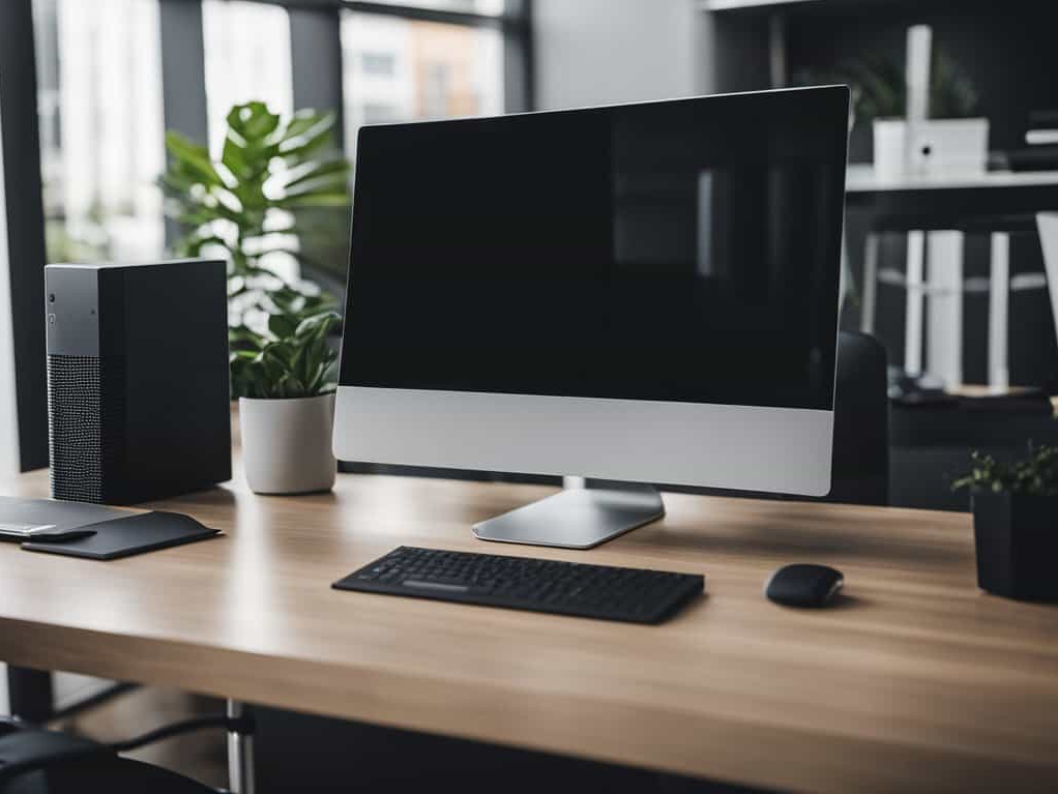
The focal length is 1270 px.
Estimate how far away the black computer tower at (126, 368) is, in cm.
179.0
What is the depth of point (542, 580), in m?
1.255
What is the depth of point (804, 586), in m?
1.216
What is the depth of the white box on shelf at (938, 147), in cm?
408.6
